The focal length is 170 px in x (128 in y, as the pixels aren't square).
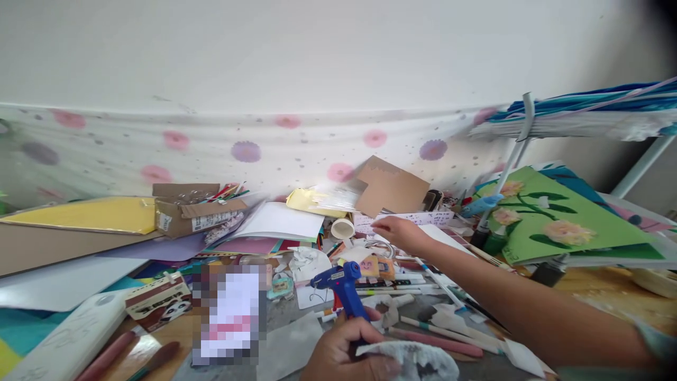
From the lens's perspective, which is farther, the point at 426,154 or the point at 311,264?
the point at 426,154

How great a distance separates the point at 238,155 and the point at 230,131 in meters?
0.096

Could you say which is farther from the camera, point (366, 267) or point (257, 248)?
point (257, 248)

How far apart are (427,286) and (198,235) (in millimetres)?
618

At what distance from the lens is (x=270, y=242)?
1.543 feet

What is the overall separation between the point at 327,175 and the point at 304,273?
381 mm

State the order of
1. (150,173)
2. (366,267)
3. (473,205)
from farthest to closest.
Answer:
(150,173) → (473,205) → (366,267)

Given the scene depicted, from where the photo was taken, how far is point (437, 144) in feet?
1.811

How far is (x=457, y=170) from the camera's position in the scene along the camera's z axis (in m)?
0.602

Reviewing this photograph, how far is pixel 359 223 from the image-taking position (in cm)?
51.1

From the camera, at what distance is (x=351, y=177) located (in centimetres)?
59.2

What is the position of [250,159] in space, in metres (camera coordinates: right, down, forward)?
(-0.292, -0.128, 0.547)

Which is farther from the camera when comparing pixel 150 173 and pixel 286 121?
pixel 150 173

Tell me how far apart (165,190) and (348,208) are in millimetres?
518

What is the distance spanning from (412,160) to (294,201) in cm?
43.5

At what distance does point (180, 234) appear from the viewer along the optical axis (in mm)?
429

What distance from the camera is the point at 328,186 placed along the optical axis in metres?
0.597

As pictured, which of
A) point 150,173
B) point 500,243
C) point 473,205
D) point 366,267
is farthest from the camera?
point 150,173

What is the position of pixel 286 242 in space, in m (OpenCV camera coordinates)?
(-0.149, 0.208, 0.478)

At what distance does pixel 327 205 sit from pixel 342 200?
0.057 m

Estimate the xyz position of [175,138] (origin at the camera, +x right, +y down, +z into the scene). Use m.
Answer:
(-0.507, -0.208, 0.514)

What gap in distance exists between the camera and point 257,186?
1.945 feet

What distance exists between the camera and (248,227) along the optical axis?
16.79 inches
